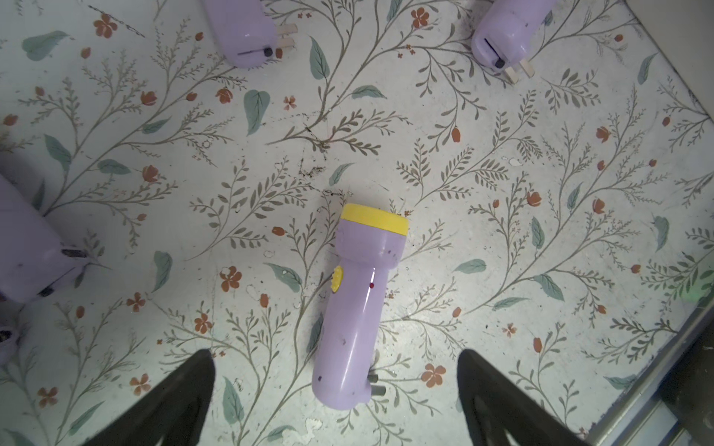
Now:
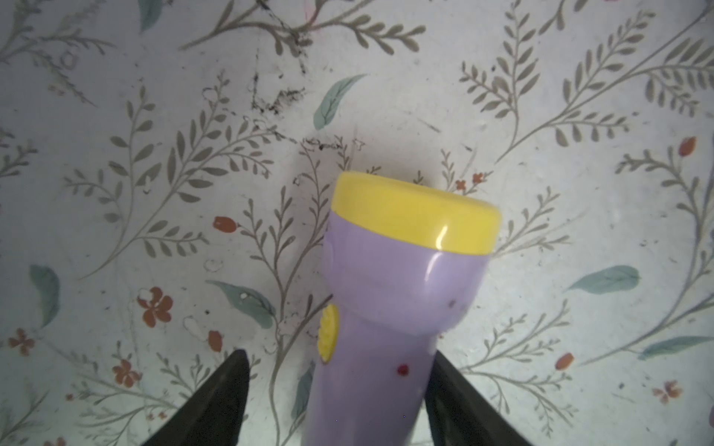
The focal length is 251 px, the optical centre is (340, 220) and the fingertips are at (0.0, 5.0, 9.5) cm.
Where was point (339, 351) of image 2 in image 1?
[343, 283]
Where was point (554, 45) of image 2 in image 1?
[435, 157]
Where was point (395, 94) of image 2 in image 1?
[368, 172]
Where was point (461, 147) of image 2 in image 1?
[398, 198]
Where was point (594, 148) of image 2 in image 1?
[457, 202]
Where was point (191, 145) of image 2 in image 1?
[265, 189]
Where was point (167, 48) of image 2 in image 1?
[259, 143]
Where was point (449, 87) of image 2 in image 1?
[391, 171]
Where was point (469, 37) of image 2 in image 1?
[399, 151]
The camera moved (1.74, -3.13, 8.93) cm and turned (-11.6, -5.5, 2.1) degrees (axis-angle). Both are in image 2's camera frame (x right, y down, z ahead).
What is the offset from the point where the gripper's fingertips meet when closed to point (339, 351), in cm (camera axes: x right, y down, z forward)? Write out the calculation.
In image 1: (343, 283)
Lens distortion: small
Without the rotation = (343, 283) rotated by (11.6, 5.5, -2.1) degrees = (368, 231)
Disparity in y = 231 - 351 = -120 px
Pixels from centre = 231 - 220 = 11 px
Depth = (focal length * move down - pixels from centre * move ahead) / disparity = (251 * (-3.13) - 11 * 8.93) / (-120) = (-785.63 - 98.23) / (-120) = -883.86 / (-120) = 7.4 cm
Right of the camera ≈ 0.0 cm
Down from the camera ≈ 3.6 cm
Offset = (right, down, depth) - fingertips = (0.0, 3.6, 7.4) - (0.0, 5.0, 9.5) = (0.0, -1.4, -2.1) cm
Between the fingers? no
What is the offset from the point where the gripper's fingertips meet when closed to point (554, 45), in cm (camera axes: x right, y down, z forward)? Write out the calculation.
In image 1: (435, 157)
Lens distortion: small
Without the rotation = (435, 157) rotated by (11.6, 5.5, -2.1) degrees = (469, 90)
Disparity in x = 469 - 554 = -85 px
Pixels from centre = 469 - 340 = 129 px
Depth = (focal length * move right - pixels from centre * move ahead) / disparity = (251 * 1.74 - 129 * 8.93) / (-85) = (436.74 - 1151.97) / (-85) = -715.23 / (-85) = 8.4 cm
Right of the camera ≈ 7.2 cm
Down from the camera ≈ -5.5 cm
Offset = (right, down, depth) - fingertips = (7.2, -5.5, 8.4) - (0.0, 5.0, 9.5) = (7.2, -10.5, -1.1) cm
Between the fingers? no
